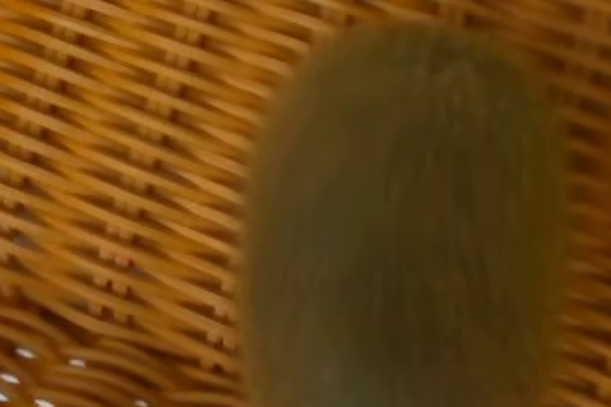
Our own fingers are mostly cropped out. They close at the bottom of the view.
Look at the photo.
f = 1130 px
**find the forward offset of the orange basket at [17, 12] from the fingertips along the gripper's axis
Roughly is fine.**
13cm.

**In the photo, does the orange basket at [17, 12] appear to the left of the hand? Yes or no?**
yes

